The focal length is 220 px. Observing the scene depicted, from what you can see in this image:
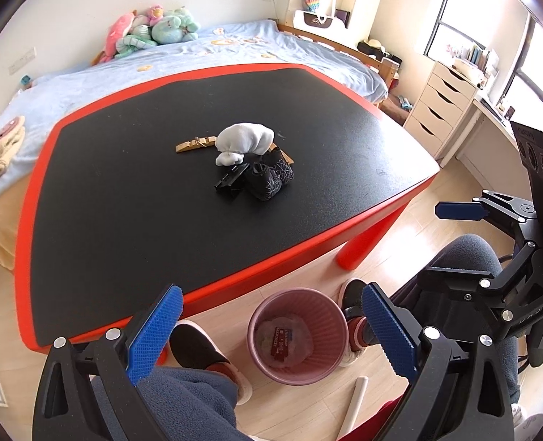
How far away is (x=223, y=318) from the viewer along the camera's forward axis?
23.06 inches

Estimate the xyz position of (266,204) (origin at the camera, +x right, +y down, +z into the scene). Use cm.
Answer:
(-0.5, -1.7, 23.4)

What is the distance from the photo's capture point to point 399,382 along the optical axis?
0.50 metres

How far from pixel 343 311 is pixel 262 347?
25.7 centimetres

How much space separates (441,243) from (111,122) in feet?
4.26

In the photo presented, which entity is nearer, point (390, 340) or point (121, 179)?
point (390, 340)

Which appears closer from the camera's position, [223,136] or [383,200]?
[223,136]

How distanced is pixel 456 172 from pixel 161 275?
77.50 inches

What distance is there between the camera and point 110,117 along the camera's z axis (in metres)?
0.31

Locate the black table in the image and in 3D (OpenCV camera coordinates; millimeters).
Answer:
[125, 198], at (-167, -26, 215)

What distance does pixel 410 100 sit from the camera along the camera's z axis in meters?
1.66

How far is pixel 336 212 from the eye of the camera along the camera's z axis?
23.9cm

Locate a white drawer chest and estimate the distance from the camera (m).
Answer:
(440,104), 1.016 m

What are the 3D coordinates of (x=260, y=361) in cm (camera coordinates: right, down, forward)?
(-2.2, 26.4, 35.6)

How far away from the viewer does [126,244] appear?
18.6cm

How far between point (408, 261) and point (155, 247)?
90.2 cm

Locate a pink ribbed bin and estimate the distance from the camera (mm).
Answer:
(298, 337), 558 mm

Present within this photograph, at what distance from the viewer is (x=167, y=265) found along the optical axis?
182 millimetres

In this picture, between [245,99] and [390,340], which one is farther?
[245,99]

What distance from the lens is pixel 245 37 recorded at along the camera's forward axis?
3.430 ft
